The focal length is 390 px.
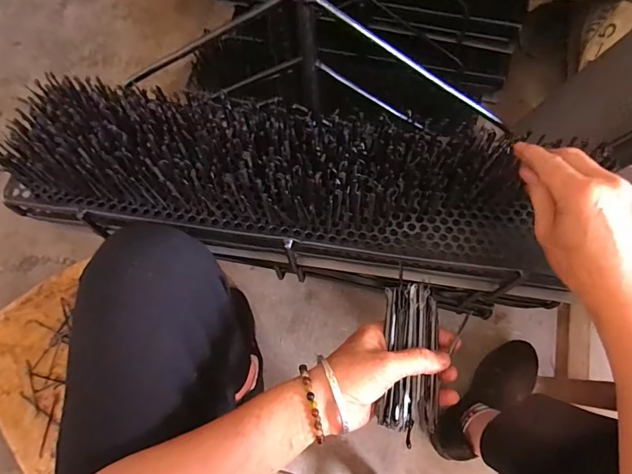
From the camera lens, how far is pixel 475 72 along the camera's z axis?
32.26 inches

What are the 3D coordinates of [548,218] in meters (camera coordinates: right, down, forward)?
(0.173, -0.013, 0.286)

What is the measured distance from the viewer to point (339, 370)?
296 mm

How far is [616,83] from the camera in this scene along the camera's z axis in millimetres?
472

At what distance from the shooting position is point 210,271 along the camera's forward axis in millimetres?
371

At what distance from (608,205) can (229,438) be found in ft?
1.025

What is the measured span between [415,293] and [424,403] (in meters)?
0.091

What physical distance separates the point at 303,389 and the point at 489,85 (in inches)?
31.29

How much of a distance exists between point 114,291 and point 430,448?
61.5 centimetres

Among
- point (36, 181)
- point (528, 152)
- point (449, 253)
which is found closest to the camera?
point (528, 152)

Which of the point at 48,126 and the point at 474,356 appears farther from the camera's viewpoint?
the point at 474,356

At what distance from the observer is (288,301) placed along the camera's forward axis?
800mm

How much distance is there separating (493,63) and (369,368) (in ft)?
2.477

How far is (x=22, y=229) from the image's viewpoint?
892 millimetres

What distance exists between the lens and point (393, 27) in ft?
2.476

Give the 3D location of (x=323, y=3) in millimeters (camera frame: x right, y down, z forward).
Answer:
(6, -177, 305)

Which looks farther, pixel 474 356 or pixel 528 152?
pixel 474 356

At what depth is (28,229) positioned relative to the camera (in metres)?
0.892

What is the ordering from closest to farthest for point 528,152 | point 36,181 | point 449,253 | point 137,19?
1. point 528,152
2. point 449,253
3. point 36,181
4. point 137,19

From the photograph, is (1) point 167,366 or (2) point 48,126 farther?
(2) point 48,126

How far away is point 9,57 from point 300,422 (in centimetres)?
125.9

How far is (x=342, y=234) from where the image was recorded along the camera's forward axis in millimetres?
385

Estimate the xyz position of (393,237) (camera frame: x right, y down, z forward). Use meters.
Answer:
(0.078, 0.001, 0.389)
